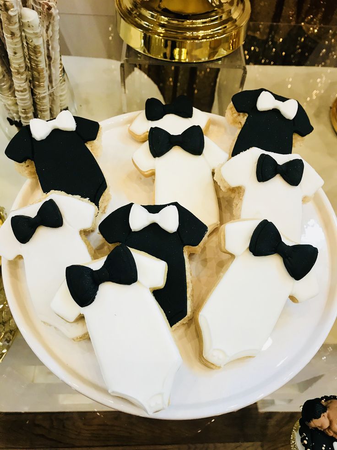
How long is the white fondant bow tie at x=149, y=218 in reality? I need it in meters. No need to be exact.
approx. 0.03 m

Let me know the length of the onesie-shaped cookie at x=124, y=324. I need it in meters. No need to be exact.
approx. 0.10 m

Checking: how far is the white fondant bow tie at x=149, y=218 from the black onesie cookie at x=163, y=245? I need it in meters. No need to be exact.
approx. 0.02 m

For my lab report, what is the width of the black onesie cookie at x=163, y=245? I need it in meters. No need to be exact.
approx. 0.08 m

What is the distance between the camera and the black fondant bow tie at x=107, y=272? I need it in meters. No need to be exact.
approx. 0.32 m

